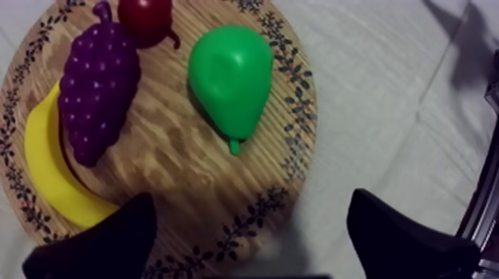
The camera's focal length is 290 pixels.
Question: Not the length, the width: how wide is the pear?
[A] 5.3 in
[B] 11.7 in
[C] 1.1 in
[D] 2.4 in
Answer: D

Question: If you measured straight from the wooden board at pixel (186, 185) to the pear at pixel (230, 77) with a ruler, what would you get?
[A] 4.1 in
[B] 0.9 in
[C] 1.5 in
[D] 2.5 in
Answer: A

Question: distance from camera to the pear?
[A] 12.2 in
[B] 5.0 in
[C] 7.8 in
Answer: C

